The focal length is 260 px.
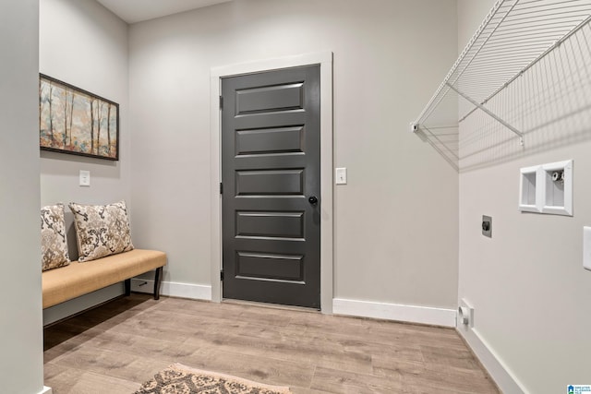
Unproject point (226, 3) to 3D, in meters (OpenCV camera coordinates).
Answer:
(-0.62, -1.75, 2.37)

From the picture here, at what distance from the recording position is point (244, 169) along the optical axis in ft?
7.68

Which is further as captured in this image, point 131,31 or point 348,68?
point 131,31

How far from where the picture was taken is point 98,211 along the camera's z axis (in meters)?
2.21

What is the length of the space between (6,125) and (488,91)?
7.50ft

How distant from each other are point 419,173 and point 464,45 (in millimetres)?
897

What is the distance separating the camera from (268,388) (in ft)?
4.23

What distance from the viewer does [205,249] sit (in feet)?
8.08

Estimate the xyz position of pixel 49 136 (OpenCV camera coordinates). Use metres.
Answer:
(-1.84, -0.46, 1.97)

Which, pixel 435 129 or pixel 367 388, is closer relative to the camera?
pixel 367 388

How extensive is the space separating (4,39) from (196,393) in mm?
1751

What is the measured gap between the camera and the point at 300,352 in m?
1.60

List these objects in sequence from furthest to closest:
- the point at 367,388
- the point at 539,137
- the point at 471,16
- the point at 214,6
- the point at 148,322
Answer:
the point at 214,6 > the point at 148,322 > the point at 471,16 > the point at 367,388 > the point at 539,137

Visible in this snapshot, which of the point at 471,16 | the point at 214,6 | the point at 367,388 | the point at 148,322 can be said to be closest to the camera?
the point at 367,388

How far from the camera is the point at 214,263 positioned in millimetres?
2414

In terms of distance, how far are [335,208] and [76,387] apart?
73.1 inches

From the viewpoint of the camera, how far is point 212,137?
7.90 ft

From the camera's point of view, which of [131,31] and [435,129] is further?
[131,31]

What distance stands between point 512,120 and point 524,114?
0.31 feet

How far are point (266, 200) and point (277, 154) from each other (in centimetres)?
41

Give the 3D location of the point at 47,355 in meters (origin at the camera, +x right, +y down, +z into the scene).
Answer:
(-1.50, 0.96, 1.59)

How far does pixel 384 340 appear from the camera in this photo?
1.74 meters

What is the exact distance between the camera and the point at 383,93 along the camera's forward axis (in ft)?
6.67
